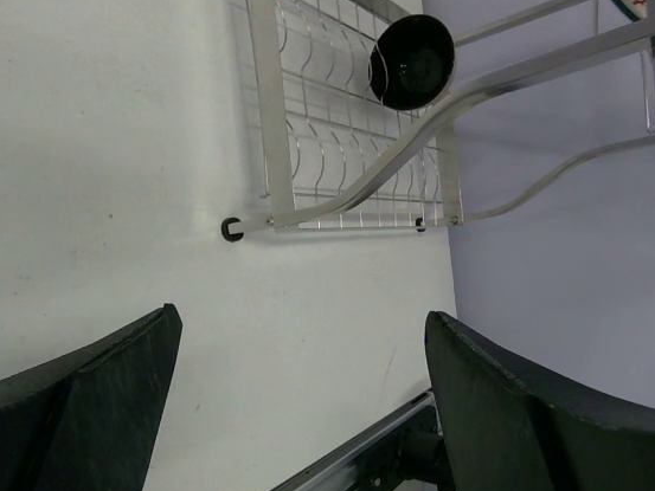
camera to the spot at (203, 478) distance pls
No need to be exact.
about 40cm
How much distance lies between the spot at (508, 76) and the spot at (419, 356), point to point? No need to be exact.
about 51cm
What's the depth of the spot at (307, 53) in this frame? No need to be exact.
about 56cm
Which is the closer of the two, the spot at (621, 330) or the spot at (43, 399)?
the spot at (43, 399)
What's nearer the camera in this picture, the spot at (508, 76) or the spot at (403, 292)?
the spot at (508, 76)
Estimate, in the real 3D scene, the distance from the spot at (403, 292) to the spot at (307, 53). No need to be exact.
about 36cm
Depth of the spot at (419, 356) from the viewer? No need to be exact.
about 70cm
